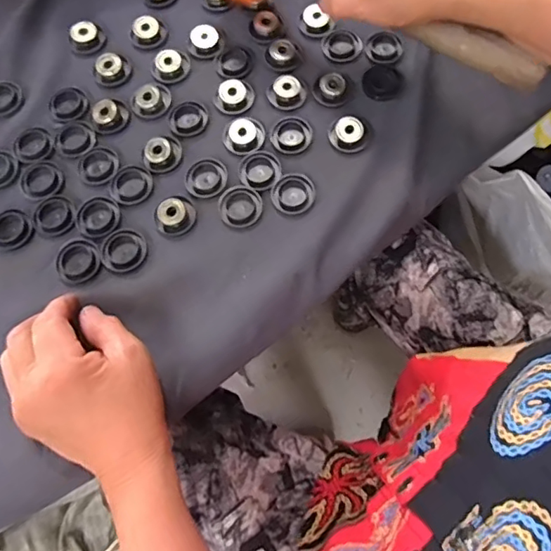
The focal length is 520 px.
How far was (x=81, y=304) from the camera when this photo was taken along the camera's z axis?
0.398m

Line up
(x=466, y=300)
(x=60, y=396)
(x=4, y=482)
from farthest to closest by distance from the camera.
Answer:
(x=466, y=300) → (x=4, y=482) → (x=60, y=396)

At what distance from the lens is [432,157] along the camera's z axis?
40.2 cm

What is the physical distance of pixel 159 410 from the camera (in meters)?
0.364

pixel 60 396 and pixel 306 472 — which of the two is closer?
pixel 60 396

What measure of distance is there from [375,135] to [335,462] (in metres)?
0.293

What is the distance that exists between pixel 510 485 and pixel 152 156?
33.4 cm

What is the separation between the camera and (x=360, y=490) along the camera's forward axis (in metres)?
0.450

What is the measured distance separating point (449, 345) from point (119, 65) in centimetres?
38.6

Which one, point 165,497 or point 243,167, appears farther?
point 243,167

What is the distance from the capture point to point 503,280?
1.898 feet

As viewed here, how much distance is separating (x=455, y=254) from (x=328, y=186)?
14.8 centimetres

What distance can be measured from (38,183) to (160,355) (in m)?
0.177

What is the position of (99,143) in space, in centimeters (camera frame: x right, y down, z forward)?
(-14.8, -11.3, 44.3)

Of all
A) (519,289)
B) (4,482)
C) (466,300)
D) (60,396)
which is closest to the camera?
(60,396)

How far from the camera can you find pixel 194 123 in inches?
17.21

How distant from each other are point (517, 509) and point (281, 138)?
0.302 m

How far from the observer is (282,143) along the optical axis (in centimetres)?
42.4

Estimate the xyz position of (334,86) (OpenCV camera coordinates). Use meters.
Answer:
(0.050, -0.161, 0.424)

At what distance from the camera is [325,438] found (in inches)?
31.93

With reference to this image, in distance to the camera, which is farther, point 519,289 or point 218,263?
point 519,289

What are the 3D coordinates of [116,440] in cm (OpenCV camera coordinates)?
(-9.6, 9.8, 34.5)

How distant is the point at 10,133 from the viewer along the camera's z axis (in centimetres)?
45.2
